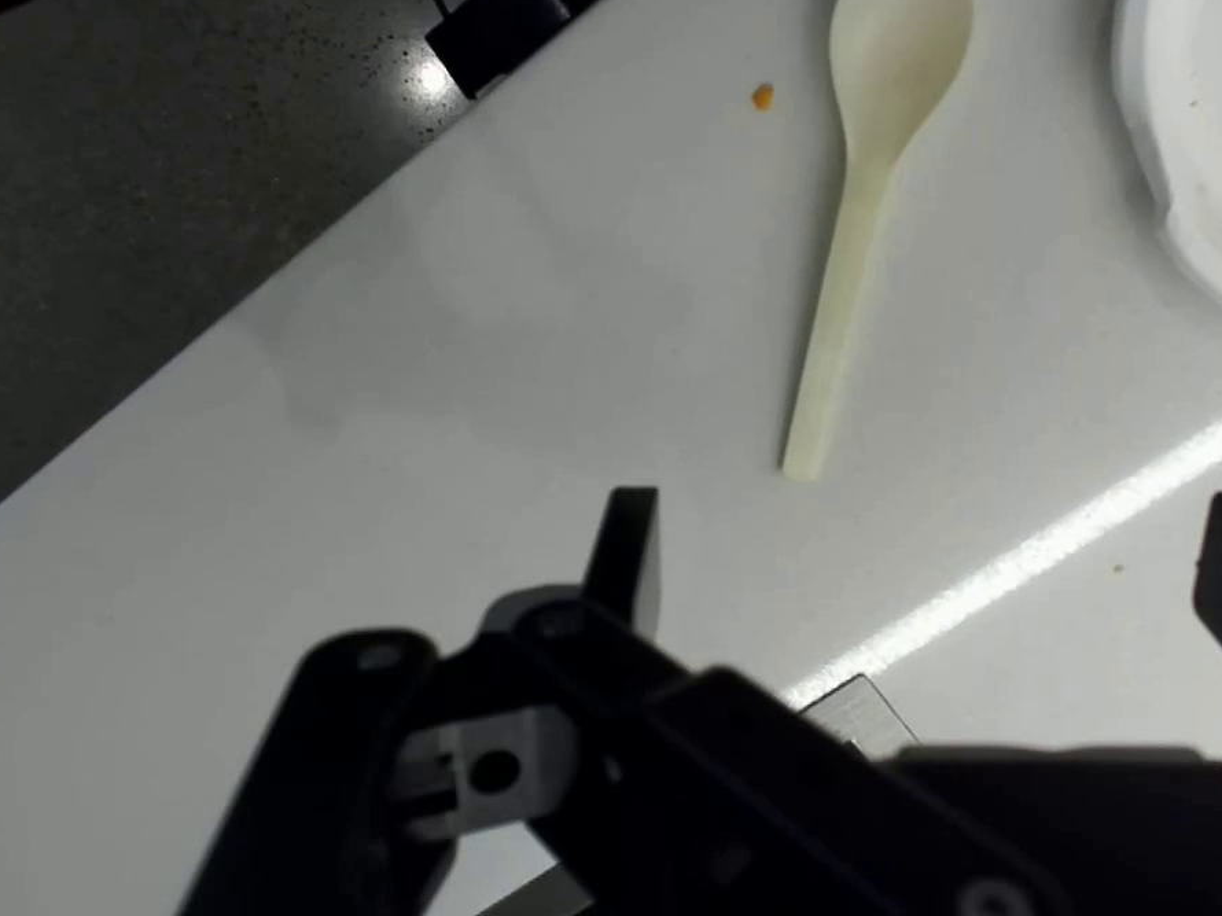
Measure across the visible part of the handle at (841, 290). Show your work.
Real span ≈ 9.0 cm
Edges: (799, 479), (871, 163)
Span in pixels = √((871 − 799)² + (479 − 163)²) = 324 px
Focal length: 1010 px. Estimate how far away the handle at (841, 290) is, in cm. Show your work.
Depth = focal length × real span / span in pixels = 1010 × 9.0 / 324 = 28.1 cm
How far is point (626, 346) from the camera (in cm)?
28.5
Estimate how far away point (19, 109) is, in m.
1.111
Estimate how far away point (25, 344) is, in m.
1.197
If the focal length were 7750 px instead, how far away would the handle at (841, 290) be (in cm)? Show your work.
Depth = focal length × real span / span in pixels = 7750 × 9.0 / 324 = 215.3 cm
